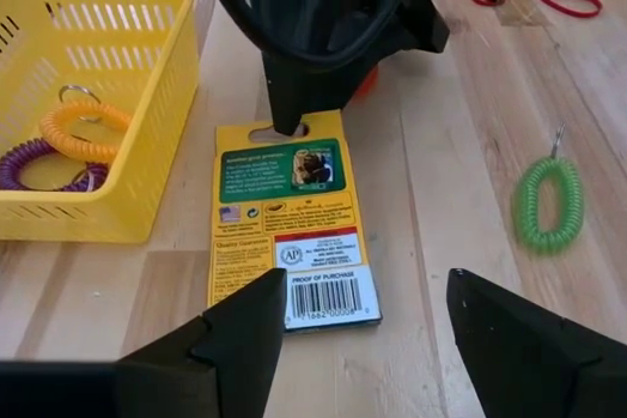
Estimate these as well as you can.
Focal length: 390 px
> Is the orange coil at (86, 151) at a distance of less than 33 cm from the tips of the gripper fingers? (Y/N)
Y
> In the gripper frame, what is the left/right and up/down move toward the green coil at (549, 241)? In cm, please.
Shift 9.6 cm right and 2.1 cm down.
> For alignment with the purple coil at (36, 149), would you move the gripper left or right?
Pretty sure it's left.
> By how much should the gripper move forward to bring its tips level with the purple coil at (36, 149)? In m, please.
Estimated 0.110 m.
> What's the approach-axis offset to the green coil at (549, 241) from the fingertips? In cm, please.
Still 7.6 cm.
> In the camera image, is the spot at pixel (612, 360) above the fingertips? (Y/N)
N.
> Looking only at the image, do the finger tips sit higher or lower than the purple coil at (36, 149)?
The finger tips are lower in the image.
